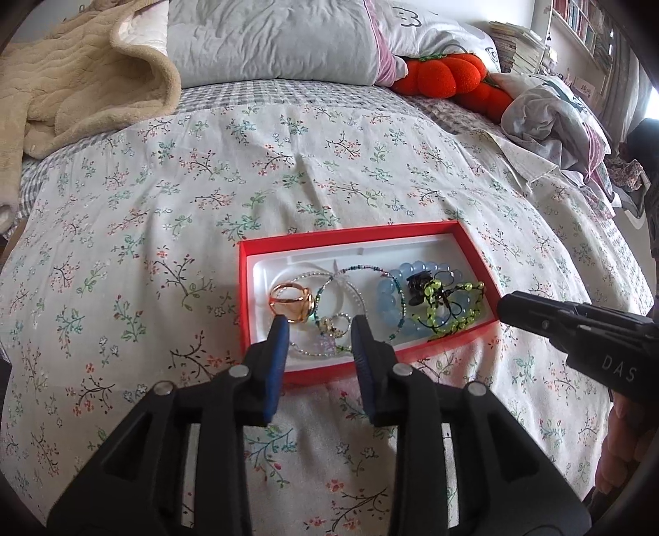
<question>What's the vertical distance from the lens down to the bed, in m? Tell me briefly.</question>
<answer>It's 0.179 m up.</answer>
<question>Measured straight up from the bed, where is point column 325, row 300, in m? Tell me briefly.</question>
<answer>Its height is 0.029 m.</answer>
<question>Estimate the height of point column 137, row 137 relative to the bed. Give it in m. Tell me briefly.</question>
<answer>Its height is 0.034 m.</answer>
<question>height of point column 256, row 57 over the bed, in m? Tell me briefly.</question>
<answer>Its height is 0.091 m.</answer>
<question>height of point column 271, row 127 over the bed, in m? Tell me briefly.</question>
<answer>Its height is 0.017 m.</answer>
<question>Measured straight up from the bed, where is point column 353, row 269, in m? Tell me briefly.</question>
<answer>It's 0.038 m up.</answer>
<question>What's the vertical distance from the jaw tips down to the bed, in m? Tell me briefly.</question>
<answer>The drop is 0.054 m.</answer>
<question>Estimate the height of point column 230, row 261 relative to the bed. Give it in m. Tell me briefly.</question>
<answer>It's 0.000 m up.</answer>
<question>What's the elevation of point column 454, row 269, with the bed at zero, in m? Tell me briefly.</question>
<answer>Its height is 0.041 m.</answer>
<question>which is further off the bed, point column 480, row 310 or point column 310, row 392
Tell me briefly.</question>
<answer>It's point column 480, row 310.</answer>
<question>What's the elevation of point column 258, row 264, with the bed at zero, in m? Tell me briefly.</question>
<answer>It's 0.037 m up.</answer>
